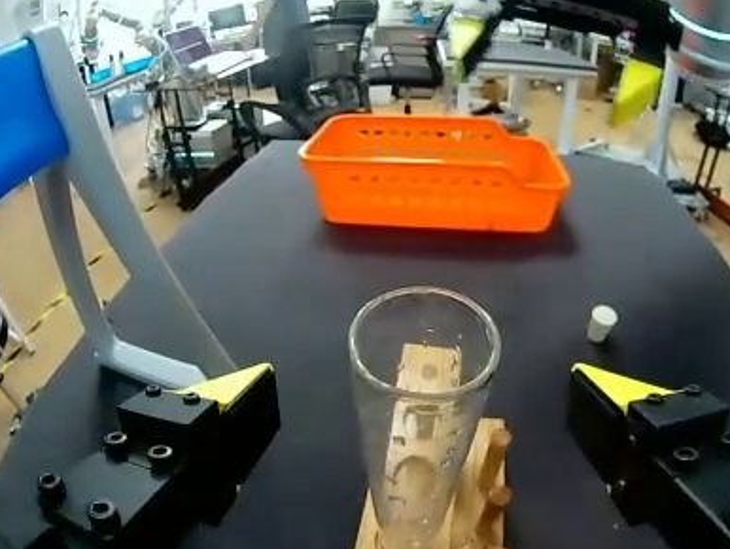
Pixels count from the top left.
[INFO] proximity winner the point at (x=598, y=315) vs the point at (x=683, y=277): The point at (x=598, y=315)
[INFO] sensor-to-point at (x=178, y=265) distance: 1.4 ft
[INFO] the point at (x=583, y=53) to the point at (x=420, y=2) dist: 7.2 ft
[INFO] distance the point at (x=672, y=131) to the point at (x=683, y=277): 12.8 ft
